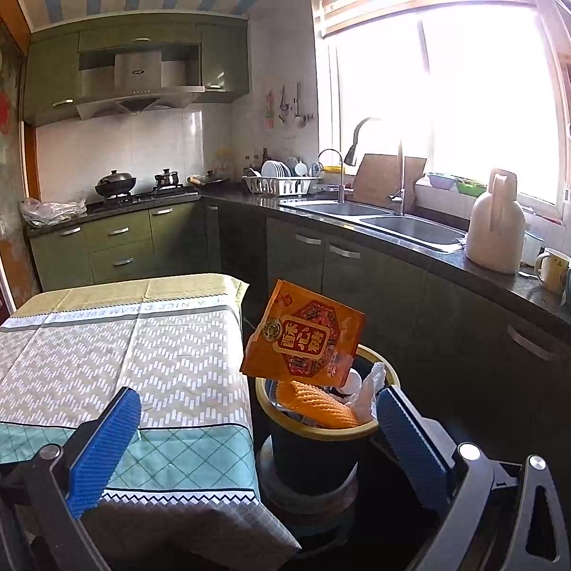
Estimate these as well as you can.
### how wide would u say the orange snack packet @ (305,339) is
11.5 centimetres

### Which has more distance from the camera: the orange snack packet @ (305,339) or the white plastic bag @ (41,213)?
the white plastic bag

